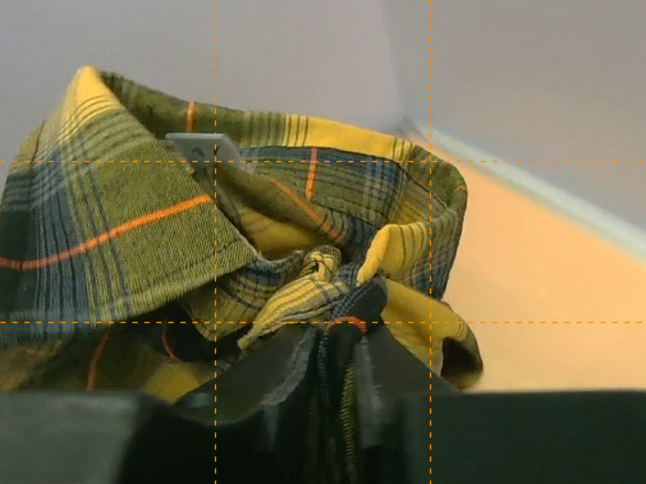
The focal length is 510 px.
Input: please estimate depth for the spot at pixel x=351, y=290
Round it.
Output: Depth: 5 inches.
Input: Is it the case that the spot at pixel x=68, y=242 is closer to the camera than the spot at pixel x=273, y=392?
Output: no
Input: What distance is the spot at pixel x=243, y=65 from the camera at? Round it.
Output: Approximately 26 inches.
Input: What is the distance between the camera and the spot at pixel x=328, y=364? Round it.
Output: 4 inches from the camera.
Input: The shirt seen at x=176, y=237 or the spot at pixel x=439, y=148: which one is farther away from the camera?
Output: The spot at pixel x=439, y=148 is farther.
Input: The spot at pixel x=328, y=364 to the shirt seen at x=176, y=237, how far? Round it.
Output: Somewhere around 2 inches.
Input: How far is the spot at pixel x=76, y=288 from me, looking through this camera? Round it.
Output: That's 5 inches.
